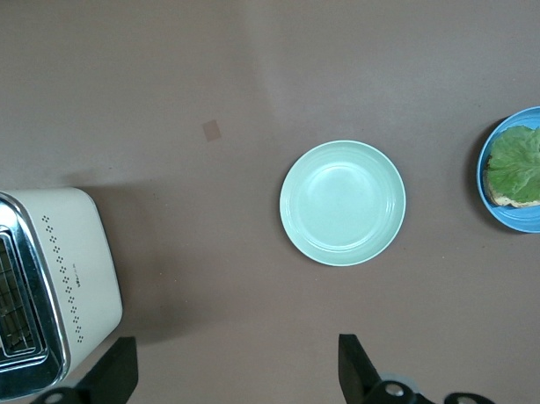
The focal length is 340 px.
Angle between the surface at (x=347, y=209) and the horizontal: 0 degrees
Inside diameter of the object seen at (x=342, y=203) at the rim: 18 cm
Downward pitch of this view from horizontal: 86 degrees
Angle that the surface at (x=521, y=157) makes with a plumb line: 69 degrees
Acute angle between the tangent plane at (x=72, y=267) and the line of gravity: 2 degrees
